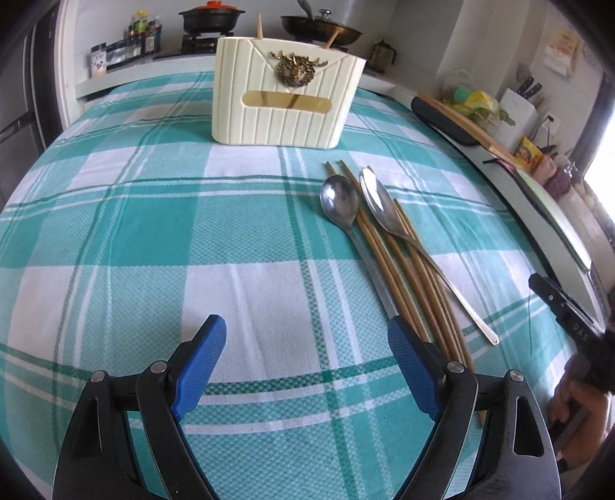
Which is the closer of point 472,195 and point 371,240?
point 371,240

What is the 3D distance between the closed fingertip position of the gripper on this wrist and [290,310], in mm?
13

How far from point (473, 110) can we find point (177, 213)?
3.188 ft

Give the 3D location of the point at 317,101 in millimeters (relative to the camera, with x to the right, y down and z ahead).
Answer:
(13, -166, 219)

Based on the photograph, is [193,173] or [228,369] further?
[193,173]

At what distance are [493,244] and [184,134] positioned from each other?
1.406ft

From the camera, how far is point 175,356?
7.4 centimetres

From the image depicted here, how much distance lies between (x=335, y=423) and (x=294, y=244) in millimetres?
122

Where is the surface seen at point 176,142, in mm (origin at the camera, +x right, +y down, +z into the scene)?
(-154, -135, 231)

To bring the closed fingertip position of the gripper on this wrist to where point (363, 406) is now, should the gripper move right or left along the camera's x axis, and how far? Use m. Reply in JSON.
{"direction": "right", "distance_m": 0.033}

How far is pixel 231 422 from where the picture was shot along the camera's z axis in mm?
94

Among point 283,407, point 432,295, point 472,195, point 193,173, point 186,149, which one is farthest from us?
point 472,195

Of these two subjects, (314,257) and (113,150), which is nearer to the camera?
(314,257)

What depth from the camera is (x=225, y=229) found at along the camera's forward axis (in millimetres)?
168

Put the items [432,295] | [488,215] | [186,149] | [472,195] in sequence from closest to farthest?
[432,295] < [186,149] < [488,215] < [472,195]

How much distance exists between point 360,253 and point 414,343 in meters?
0.10

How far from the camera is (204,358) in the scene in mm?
84

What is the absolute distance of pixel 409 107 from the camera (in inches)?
22.24

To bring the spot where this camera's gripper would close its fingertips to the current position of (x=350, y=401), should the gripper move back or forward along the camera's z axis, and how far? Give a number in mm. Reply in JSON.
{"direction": "back", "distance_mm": 18}

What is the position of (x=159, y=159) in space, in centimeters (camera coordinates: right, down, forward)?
(-15.6, -10.2, 20.5)

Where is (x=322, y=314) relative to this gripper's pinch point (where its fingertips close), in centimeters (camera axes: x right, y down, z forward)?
(1.1, 0.2, 1.2)

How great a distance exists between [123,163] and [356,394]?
30.2 centimetres

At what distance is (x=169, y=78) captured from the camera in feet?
1.36

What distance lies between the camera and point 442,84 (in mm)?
650

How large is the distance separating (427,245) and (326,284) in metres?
0.12

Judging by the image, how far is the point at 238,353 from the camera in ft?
0.39

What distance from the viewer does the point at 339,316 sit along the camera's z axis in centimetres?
14.4
